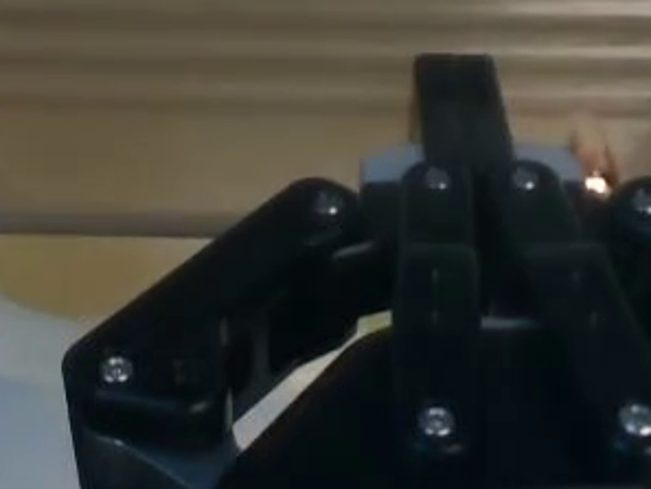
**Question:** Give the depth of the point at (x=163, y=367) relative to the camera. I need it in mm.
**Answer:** 157

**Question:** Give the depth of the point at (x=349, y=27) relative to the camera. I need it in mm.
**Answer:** 262

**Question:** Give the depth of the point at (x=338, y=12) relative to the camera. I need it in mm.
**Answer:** 261

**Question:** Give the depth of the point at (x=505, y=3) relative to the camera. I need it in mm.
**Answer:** 261

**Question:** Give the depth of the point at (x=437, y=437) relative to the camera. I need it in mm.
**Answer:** 133

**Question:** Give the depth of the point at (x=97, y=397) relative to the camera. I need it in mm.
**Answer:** 155

